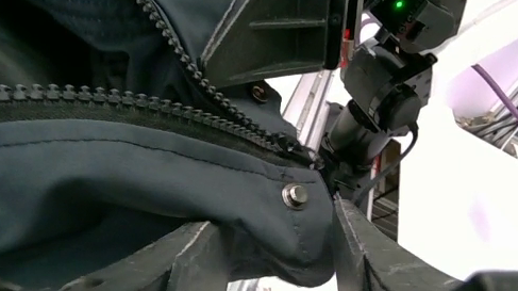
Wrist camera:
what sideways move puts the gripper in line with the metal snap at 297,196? 0.5cm to the right
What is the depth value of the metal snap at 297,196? 14.8cm
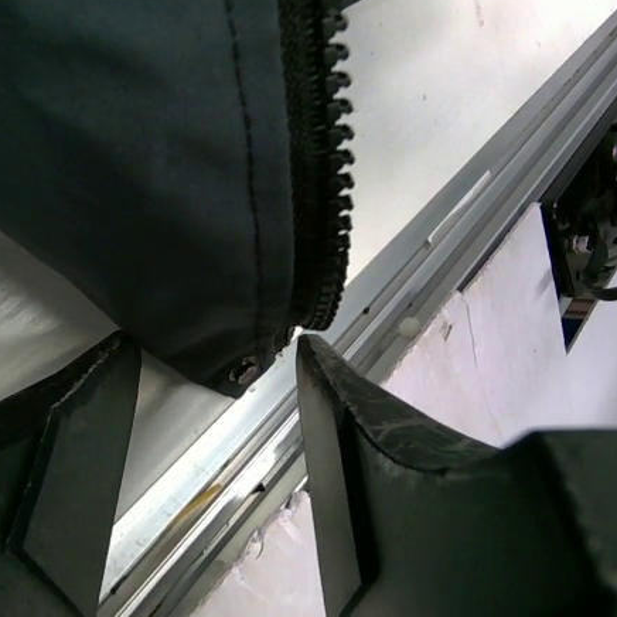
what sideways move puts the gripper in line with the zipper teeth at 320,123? 1.7cm to the right
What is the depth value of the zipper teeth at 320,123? 7.3cm
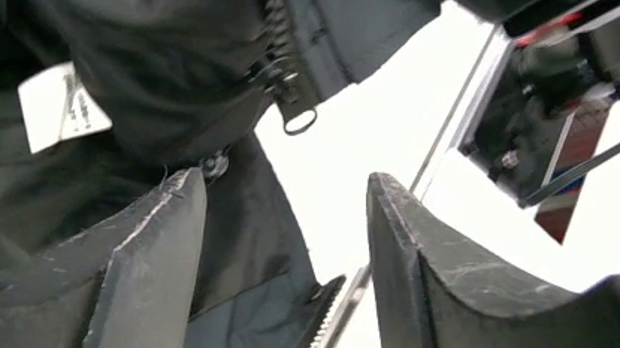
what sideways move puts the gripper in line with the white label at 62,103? 11.0cm to the left
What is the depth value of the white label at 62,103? 27.6cm
